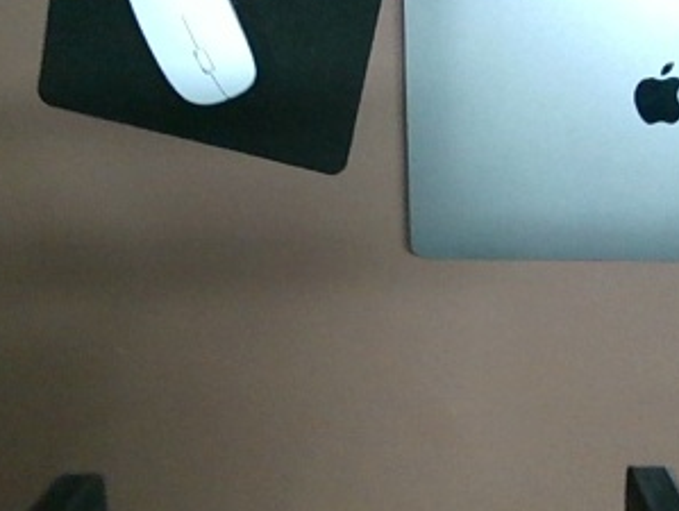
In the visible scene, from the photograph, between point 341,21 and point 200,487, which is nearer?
point 341,21

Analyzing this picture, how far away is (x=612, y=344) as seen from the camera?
56.6 centimetres

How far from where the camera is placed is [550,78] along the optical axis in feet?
1.689

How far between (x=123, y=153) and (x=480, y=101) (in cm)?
23.4

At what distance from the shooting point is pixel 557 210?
1.771ft

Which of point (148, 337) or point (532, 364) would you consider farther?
point (148, 337)

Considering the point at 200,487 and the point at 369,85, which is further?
the point at 200,487

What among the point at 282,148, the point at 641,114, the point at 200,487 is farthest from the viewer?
the point at 200,487

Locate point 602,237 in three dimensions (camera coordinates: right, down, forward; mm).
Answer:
(165, -11, 540)

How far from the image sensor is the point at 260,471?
642mm

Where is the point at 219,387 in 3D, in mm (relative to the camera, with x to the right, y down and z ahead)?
(-80, 88, 626)

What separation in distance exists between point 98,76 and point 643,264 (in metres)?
0.368

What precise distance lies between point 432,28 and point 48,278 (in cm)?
31.1

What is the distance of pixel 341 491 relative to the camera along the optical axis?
2.083ft

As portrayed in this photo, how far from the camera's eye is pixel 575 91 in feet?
1.688

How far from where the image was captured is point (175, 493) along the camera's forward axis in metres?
0.659

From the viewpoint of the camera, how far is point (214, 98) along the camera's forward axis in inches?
21.53

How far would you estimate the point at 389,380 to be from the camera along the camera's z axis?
23.71 inches

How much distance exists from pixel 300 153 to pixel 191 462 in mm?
238

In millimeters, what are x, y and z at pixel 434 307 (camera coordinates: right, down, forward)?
(63, 33, 580)

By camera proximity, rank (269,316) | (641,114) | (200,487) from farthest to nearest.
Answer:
(200,487) > (269,316) > (641,114)

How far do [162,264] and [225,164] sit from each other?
8.4 centimetres

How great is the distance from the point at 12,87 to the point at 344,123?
0.219m
